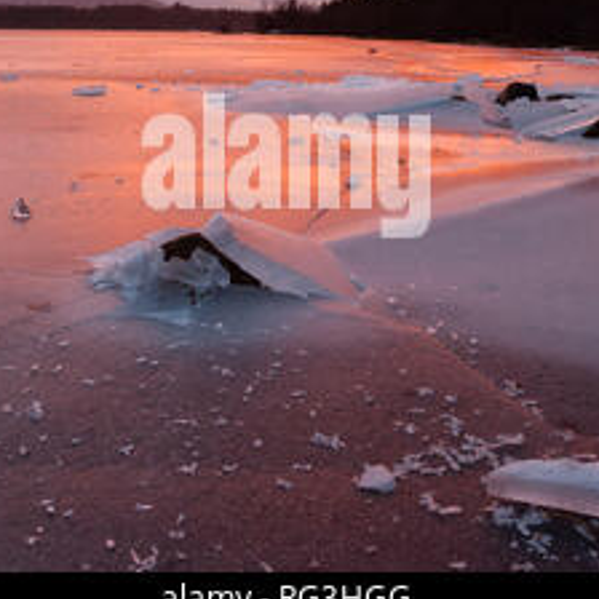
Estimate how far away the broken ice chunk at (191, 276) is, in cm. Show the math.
Opposite edges: (159, 273), (229, 273)
Real span ≈ 32.4 cm
Span in the image = 229 − 159 = 70 px
Focal length ≈ 710 px
Distance = focal length × real span ÷ span in the image = 710 × 32.4 ÷ 70 = 328.6 cm
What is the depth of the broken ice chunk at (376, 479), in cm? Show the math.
Opposite edges: (356, 480), (397, 480)
Real span ≈ 11.2 cm
Span in the image = 397 − 356 = 41 px
Distance = focal length × real span ÷ span in the image = 710 × 11.2 ÷ 41 = 194.0 cm
